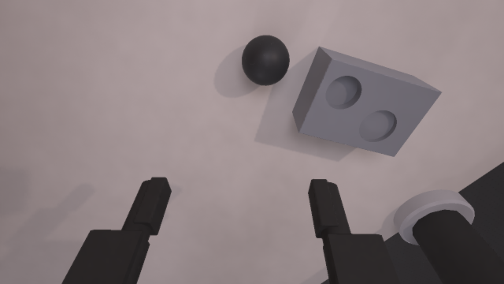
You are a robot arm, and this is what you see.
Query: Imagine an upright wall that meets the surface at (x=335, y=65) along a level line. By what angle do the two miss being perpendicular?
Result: approximately 0°
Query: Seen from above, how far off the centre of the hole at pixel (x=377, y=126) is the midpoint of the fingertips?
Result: approximately 4.6 inches
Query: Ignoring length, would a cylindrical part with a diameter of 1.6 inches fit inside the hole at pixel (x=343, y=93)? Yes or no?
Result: no
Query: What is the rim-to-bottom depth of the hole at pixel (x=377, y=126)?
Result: approximately 0.2 inches
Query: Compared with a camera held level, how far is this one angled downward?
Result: approximately 57°
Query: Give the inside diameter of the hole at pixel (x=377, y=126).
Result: approximately 1.2 inches
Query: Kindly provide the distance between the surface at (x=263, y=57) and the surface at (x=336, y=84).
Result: approximately 2.5 inches
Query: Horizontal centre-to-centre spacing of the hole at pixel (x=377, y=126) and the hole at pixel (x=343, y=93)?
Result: approximately 1.8 inches
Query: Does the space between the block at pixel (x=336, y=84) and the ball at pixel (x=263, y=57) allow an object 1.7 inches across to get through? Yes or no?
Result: no
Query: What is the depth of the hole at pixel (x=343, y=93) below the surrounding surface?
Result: approximately 0.4 inches
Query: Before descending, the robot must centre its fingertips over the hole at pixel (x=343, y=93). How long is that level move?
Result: approximately 3.3 inches
